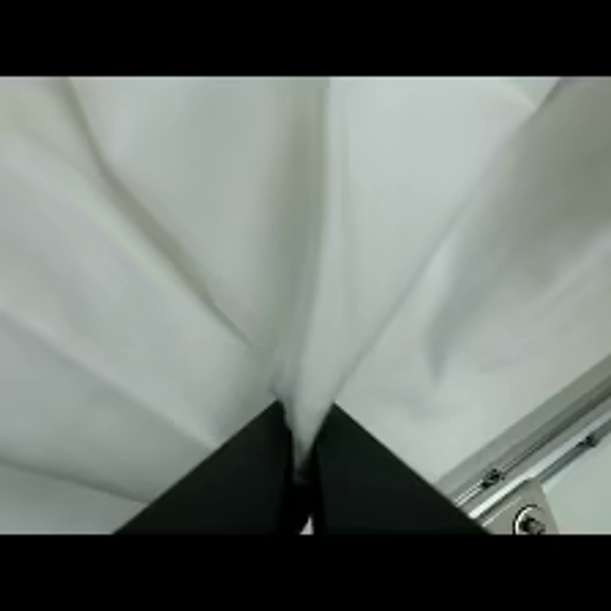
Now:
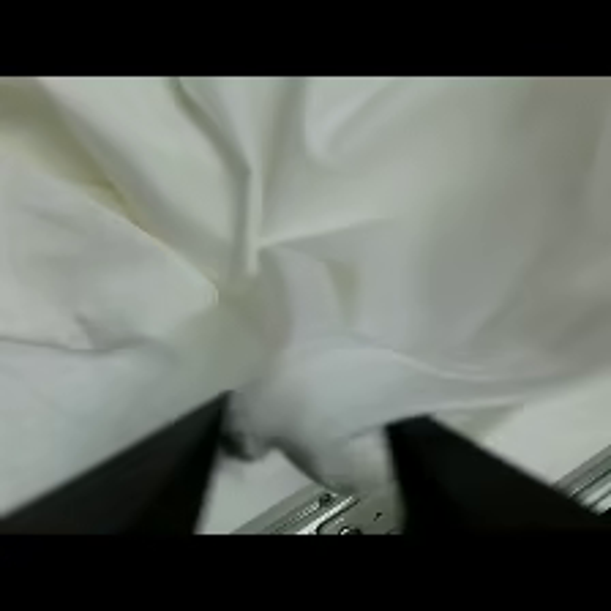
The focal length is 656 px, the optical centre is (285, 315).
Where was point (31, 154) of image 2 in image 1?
out of view
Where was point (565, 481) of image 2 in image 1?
out of view
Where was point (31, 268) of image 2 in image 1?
out of view
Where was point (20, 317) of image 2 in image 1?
out of view
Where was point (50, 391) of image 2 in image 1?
out of view
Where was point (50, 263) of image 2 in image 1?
out of view
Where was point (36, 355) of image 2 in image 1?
out of view
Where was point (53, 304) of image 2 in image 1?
out of view
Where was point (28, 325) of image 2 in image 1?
out of view
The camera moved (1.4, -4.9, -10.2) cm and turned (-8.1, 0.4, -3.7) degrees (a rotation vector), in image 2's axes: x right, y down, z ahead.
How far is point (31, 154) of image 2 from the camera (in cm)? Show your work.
Match in image 1: out of view, so can't triangulate
Depth by eye: about 29.2 cm
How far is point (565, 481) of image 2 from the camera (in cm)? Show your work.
Match in image 1: out of view, so can't triangulate
Depth by eye: about 50.5 cm
